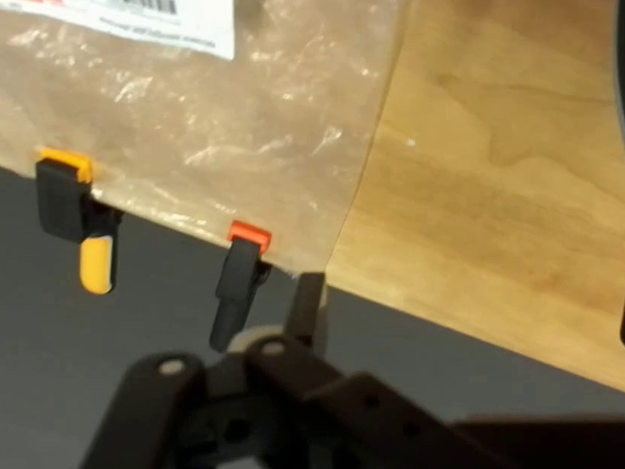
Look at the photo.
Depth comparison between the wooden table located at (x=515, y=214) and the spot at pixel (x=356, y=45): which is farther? The wooden table located at (x=515, y=214).
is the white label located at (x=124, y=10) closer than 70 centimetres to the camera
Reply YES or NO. YES.
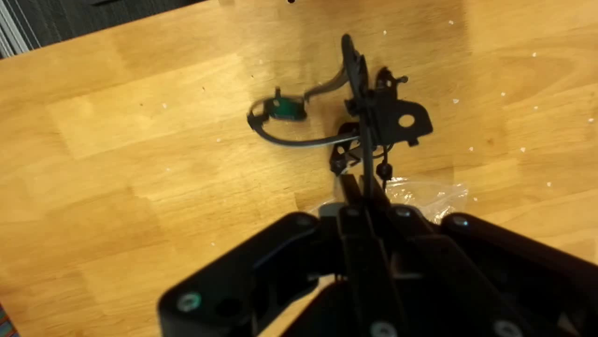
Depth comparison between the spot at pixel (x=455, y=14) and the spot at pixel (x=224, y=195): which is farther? The spot at pixel (x=224, y=195).
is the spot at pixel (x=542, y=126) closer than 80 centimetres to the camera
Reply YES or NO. YES.
